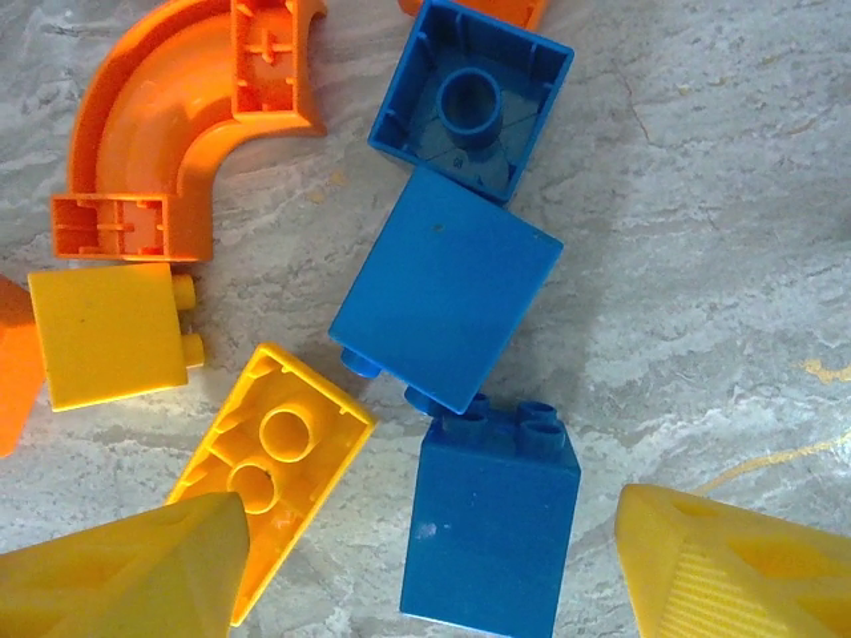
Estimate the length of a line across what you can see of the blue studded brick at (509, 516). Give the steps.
True size ≈ 3.1 cm
Opposite edges: (415, 501), (571, 527)
Size in pixels = √((571 - 415)² + (527 - 501)²) = 158 px
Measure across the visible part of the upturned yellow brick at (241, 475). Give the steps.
True size ≈ 3.2 cm
Opposite edges: (198, 446), (309, 522)
Size in pixels = √((309 - 198)² + (522 - 446)²) = 135 px
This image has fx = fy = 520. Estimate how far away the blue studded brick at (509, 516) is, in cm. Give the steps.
Depth = focal length · true size / size in pixels = 520 · 3.1 / 158 = 10.2 cm
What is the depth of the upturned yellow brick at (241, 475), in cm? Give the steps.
Depth = focal length · true size / size in pixels = 520 · 3.2 / 135 = 12.3 cm
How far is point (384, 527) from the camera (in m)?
0.141
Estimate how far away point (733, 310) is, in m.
0.121
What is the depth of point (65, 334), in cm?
11.7
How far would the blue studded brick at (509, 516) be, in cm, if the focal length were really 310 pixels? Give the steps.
Depth = focal length · true size / size in pixels = 310 · 3.1 / 158 = 6.1 cm
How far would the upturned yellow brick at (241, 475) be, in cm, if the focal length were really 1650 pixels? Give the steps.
Depth = focal length · true size / size in pixels = 1650 · 3.2 / 135 = 39.1 cm
